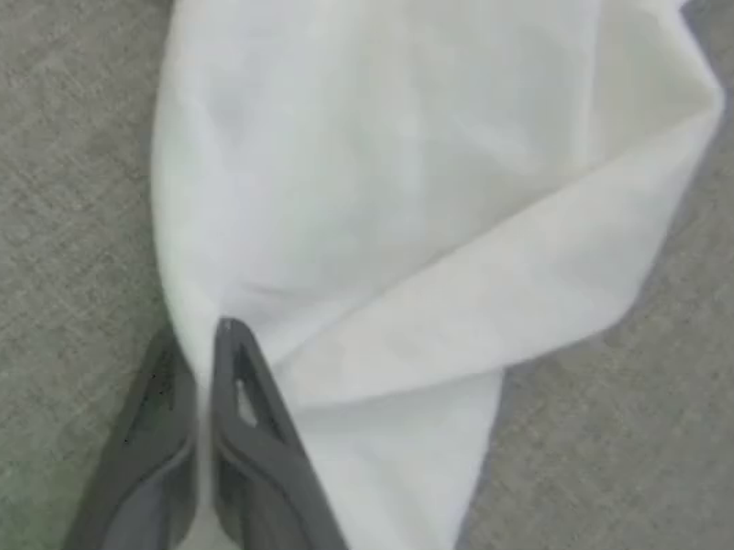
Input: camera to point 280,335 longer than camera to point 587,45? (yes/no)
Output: No
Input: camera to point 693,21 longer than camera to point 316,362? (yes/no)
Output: Yes
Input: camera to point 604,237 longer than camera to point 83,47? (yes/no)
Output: Yes
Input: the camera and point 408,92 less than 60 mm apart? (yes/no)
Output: No
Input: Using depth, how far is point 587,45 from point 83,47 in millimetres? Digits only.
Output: 91
